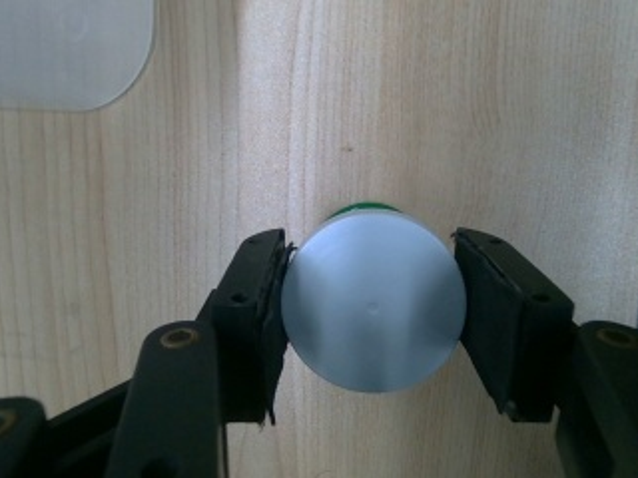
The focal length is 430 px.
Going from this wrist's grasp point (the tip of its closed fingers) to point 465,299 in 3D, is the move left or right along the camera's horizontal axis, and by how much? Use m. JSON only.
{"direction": "right", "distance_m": 0.018}

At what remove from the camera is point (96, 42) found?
0.144 meters

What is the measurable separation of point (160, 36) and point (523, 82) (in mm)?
117

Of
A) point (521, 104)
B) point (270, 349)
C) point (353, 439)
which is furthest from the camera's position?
point (353, 439)

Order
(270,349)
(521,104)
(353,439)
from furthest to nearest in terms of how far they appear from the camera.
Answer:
(353,439) > (521,104) > (270,349)

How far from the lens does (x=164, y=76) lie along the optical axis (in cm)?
14.4

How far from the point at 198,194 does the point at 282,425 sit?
0.290ft

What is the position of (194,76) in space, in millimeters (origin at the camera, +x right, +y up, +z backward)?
(-41, 53, -143)

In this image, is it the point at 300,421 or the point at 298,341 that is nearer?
the point at 298,341

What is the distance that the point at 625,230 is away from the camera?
136 millimetres

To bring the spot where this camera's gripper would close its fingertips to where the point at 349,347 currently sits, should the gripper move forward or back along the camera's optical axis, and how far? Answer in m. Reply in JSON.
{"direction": "back", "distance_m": 0.028}

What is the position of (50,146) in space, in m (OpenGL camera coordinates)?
(-0.093, 0.032, -0.151)

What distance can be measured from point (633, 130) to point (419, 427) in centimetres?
12.0

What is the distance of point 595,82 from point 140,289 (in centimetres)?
16.4

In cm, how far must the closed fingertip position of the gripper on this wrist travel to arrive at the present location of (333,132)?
5.1

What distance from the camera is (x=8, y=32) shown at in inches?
5.78

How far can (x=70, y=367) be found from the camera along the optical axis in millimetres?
163

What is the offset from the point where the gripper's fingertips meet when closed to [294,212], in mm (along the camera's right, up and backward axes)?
(-20, 17, -32)

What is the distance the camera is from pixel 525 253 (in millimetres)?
140

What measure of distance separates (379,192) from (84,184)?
103 mm

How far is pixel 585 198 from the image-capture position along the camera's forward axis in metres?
0.135

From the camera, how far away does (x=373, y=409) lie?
0.153m

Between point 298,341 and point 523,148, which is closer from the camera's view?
point 298,341

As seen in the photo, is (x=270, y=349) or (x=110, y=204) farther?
(x=110, y=204)

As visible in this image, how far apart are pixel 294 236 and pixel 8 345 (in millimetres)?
118

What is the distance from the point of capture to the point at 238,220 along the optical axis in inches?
5.83

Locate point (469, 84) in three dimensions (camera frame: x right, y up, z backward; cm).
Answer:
(4.7, 4.8, -13.4)
